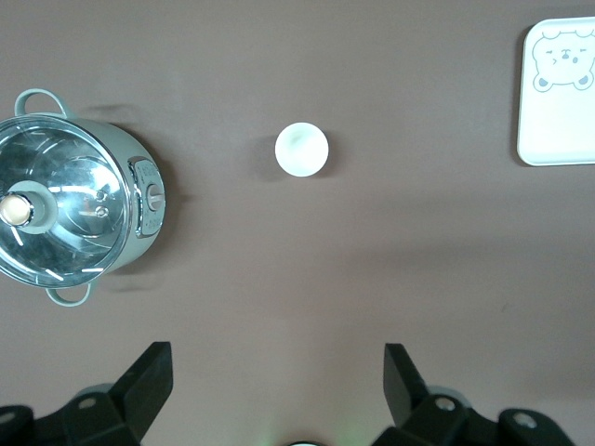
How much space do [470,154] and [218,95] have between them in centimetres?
43.1

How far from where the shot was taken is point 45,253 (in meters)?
0.534

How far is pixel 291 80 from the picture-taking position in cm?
58.5

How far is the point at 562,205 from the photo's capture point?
0.606 metres

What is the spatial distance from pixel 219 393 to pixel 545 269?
63.7cm

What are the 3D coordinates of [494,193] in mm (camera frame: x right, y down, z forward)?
(328, -57, 606)

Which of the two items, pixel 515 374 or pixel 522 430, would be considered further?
pixel 515 374

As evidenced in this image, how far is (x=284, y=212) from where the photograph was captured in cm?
62.4

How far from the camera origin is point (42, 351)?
68.5 centimetres

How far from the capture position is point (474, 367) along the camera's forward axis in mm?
663

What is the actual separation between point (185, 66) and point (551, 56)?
1.916 feet

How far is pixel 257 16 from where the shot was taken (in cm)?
56.9

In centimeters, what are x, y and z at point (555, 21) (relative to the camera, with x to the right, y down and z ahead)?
(39.3, -31.6, 55.2)

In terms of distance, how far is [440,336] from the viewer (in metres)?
0.654

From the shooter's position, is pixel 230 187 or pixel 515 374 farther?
pixel 515 374

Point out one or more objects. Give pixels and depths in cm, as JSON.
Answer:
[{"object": "pot", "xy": [70, 224], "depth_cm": 56.1}]

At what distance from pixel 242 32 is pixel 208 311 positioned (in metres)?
0.481

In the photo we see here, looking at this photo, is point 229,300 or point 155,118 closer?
point 155,118
